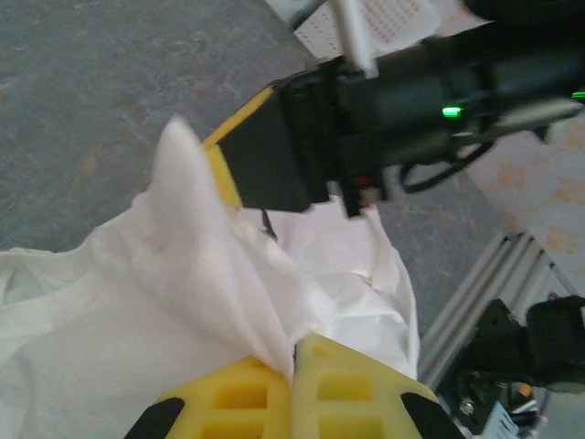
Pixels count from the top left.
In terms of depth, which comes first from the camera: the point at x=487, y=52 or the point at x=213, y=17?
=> the point at x=487, y=52
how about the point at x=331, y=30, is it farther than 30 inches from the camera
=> no
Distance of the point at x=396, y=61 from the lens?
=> 6.6 inches
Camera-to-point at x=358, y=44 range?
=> 6.0 inches
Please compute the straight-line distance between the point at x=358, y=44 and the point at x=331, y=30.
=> 16.4 inches
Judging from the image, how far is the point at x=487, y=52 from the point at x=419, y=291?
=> 14.3 inches
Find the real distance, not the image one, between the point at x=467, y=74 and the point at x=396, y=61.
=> 1.3 inches
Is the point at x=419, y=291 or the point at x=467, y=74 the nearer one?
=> the point at x=467, y=74
